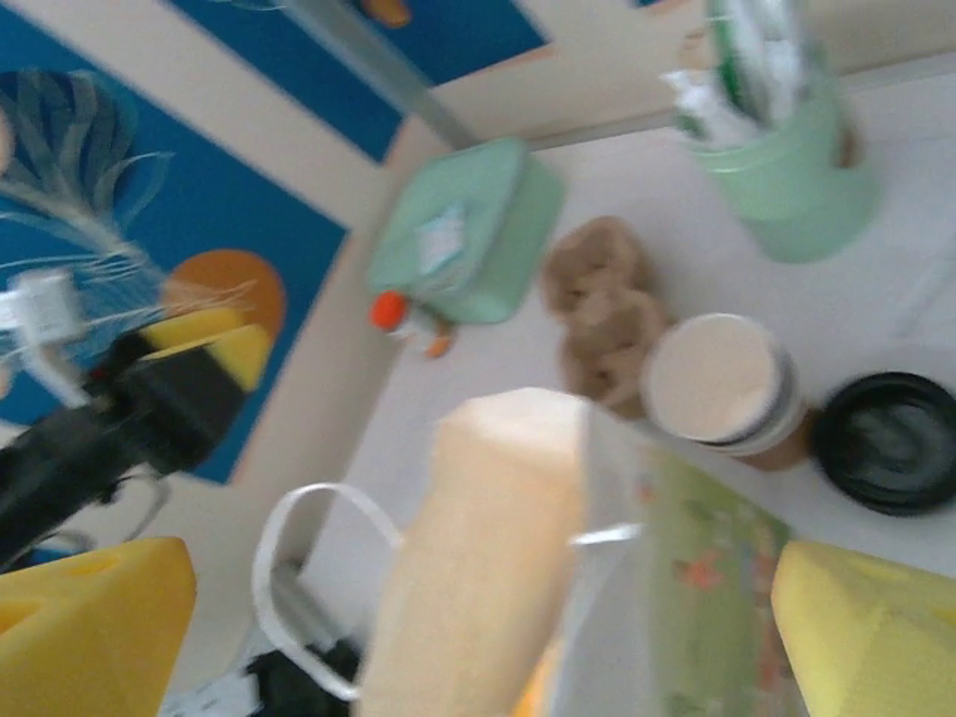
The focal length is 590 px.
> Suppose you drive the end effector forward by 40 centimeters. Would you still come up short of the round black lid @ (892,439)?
no
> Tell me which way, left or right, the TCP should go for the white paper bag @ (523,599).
right
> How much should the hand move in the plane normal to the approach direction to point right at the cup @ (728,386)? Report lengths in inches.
right 6.2 inches, down 4.4 inches
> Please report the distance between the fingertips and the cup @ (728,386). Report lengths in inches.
12.7 inches
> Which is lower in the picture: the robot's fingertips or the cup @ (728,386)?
the robot's fingertips
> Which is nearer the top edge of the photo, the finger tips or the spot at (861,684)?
the finger tips
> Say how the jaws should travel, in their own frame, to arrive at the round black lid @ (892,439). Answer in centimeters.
right 27.0 centimeters, down 14.7 centimeters, forward 25.1 centimeters
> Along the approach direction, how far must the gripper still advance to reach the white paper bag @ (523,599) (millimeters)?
145 millimeters
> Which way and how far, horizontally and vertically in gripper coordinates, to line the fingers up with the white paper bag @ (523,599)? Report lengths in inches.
right 0.9 inches, down 6.9 inches
